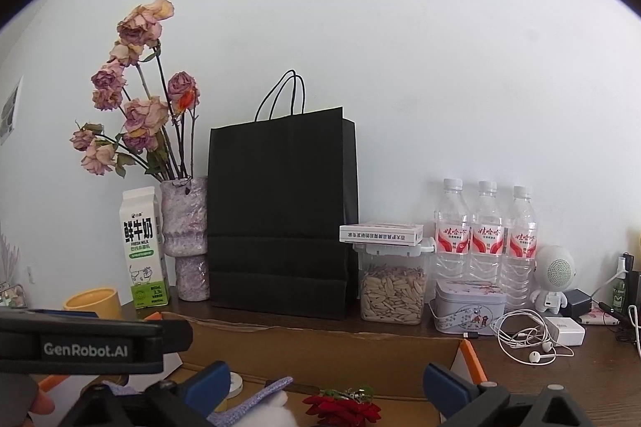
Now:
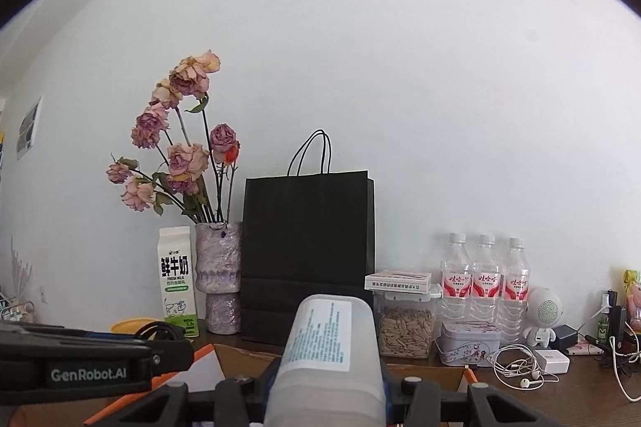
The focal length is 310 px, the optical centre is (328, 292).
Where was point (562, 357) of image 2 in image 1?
[576, 326]
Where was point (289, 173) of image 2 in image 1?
[257, 119]
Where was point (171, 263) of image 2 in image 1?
[134, 227]
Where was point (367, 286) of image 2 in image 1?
[342, 237]
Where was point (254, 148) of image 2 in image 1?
[223, 98]
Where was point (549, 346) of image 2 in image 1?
[561, 313]
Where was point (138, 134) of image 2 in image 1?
[99, 96]
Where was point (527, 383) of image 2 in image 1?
[538, 356]
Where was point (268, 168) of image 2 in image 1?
[238, 117]
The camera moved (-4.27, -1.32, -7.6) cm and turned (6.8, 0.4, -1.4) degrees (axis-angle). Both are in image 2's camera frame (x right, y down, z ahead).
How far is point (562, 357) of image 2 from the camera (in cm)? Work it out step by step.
Same point in image 1: (576, 326)
Lens distortion: too large to triangulate
Estimated depth ≈ 42.5 cm
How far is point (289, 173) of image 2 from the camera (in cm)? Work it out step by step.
Same point in image 1: (257, 119)
Lens distortion: too large to triangulate
Estimated depth ≈ 64.6 cm
